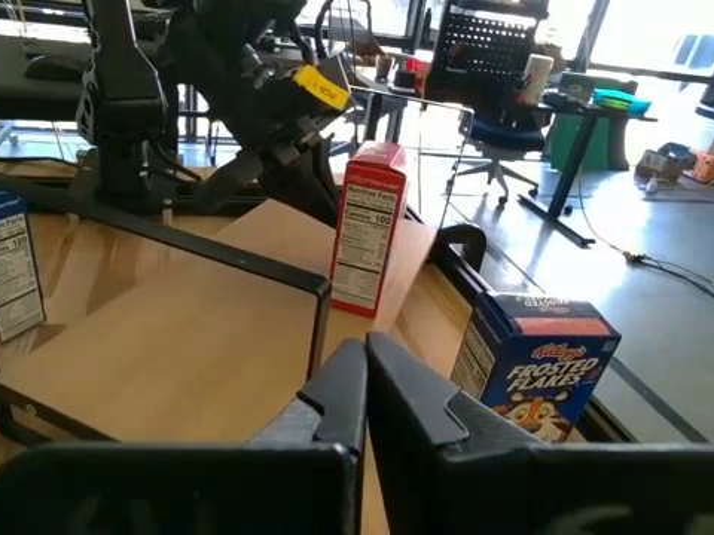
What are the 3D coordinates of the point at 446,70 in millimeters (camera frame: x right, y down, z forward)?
(403, -893, 2217)

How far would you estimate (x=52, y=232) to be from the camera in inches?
20.00

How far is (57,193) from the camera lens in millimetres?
187

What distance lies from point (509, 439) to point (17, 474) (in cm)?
5.2

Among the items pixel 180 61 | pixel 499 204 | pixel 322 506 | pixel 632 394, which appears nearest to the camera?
pixel 322 506

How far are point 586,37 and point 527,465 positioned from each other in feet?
15.017

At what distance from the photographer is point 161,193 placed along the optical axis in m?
0.579

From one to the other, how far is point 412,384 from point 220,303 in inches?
12.45

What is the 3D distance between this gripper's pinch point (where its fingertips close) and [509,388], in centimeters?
20.3

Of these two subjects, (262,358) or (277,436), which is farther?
(262,358)

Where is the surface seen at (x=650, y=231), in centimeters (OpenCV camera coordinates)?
(196.2, -24.5, 337.4)

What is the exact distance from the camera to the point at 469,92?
7.577 feet

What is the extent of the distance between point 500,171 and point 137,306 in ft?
11.487

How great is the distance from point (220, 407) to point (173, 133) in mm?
449

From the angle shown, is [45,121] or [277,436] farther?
[45,121]

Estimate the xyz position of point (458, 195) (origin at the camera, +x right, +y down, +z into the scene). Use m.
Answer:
(0.714, -0.512, 3.487)

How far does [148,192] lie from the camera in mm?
568

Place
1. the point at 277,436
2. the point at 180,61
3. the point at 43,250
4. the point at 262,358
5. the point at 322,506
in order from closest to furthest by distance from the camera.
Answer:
the point at 322,506 < the point at 277,436 < the point at 262,358 < the point at 180,61 < the point at 43,250

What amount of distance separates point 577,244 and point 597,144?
4.021ft

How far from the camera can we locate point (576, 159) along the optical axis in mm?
3103

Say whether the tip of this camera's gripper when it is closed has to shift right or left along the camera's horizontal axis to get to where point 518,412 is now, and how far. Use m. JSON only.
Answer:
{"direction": "right", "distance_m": 0.094}

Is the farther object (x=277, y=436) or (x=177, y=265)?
(x=177, y=265)

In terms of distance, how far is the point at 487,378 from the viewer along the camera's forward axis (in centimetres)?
28.5

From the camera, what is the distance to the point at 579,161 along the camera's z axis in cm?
310.8

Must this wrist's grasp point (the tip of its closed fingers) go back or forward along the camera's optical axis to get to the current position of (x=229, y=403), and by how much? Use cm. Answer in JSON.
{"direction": "forward", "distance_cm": 17.6}

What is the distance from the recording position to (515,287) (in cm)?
240.3

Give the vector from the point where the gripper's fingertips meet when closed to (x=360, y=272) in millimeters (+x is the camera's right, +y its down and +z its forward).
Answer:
(0, -15, 258)
